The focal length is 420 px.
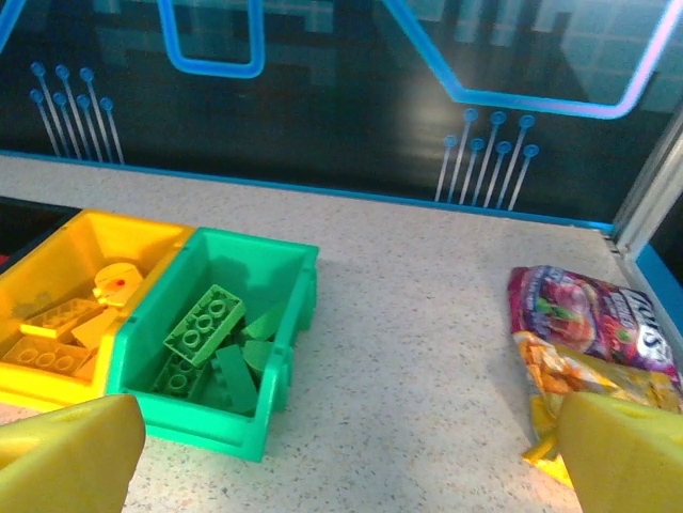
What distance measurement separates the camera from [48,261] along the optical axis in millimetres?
366

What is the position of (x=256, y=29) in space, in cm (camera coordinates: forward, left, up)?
(52.3, 10.9, 29.1)

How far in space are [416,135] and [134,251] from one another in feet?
1.268

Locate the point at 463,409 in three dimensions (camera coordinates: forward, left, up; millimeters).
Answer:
(357, -103, -128)

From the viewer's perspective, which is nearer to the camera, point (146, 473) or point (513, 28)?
point (146, 473)

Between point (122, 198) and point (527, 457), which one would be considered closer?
point (527, 457)

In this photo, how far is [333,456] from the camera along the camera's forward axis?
0.320m

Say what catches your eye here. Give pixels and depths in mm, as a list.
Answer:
- green bin [204, 429]: 292 mm

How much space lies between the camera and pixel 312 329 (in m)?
0.415

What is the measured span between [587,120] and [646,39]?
9.9 centimetres

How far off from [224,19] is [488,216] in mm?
434

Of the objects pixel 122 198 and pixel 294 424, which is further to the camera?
pixel 122 198

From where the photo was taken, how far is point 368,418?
346 millimetres

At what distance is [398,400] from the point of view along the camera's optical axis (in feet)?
1.182

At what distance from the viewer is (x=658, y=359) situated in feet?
1.239

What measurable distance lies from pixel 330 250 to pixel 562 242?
0.313m

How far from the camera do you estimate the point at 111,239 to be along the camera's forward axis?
42.0 centimetres

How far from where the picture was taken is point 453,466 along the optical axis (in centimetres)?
31.8
